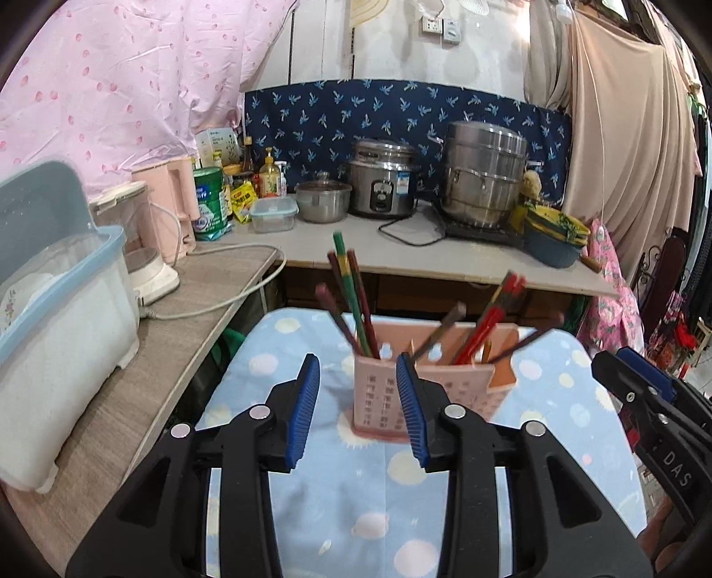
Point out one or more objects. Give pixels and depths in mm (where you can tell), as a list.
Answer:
- kitchen counter (445, 262): 658 mm
- dish-drainer box (58, 320)
- utensil holder (381, 394): 261 mm
- kettle (166, 213): 475 mm
- steamer pot (482, 174): 674 mm
- rice cooker (382, 177): 806 mm

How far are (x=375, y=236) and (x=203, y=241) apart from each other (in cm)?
51.3

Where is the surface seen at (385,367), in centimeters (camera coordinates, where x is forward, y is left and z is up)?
(23.6, -2.5, -7.1)

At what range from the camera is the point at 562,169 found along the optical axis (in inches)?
32.71

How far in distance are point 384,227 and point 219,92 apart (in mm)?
813

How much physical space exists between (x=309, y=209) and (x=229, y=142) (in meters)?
0.535

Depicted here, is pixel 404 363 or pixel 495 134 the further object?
pixel 495 134

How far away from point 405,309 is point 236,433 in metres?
0.760

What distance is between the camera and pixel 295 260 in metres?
0.636

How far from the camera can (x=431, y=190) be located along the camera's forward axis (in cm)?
109.7

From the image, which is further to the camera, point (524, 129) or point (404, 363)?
point (524, 129)

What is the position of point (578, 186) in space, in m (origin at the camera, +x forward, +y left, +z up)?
(0.811, -0.932, 0.430)

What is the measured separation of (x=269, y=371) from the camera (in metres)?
0.395

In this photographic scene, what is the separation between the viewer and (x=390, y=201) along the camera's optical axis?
0.846 metres

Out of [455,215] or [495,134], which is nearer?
[495,134]

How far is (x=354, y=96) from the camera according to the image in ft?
2.926

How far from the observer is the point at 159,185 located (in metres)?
0.451

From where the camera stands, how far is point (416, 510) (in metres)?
0.223
